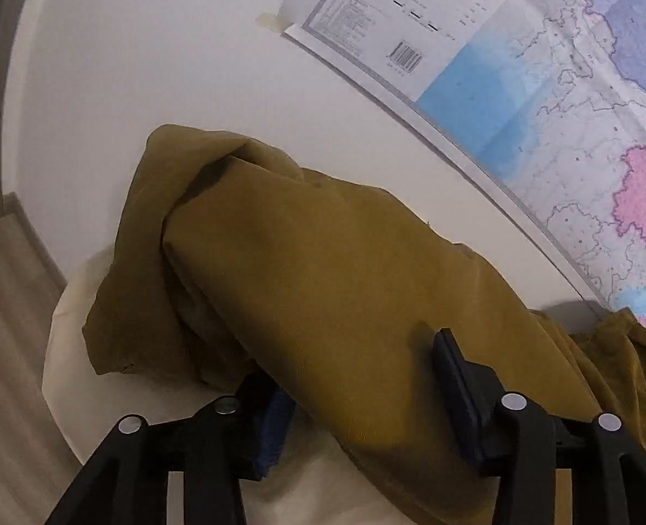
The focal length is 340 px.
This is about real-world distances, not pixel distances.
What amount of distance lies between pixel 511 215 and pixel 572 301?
122 millimetres

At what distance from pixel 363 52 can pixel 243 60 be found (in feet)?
0.434

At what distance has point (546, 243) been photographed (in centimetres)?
26.9

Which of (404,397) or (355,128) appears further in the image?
(355,128)

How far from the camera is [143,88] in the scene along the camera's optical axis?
1.172 ft

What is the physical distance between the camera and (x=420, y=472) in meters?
0.082

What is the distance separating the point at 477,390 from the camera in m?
0.081

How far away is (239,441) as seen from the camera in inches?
2.83

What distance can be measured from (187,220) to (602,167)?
317mm

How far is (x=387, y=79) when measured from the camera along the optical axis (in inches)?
10.39

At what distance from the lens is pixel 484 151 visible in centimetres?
25.9

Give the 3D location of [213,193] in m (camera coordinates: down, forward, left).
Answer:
(-0.023, 0.111, 0.038)

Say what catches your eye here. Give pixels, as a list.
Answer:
- olive-brown corduroy garment (345,284)
- cream pillow (312,520)

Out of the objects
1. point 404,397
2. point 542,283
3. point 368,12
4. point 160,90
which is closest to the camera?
point 404,397

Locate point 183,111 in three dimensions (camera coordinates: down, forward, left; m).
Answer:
(-0.179, 0.357, 0.174)

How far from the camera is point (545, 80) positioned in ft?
0.678

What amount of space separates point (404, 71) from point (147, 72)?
1.078 feet

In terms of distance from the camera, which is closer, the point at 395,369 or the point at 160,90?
the point at 395,369
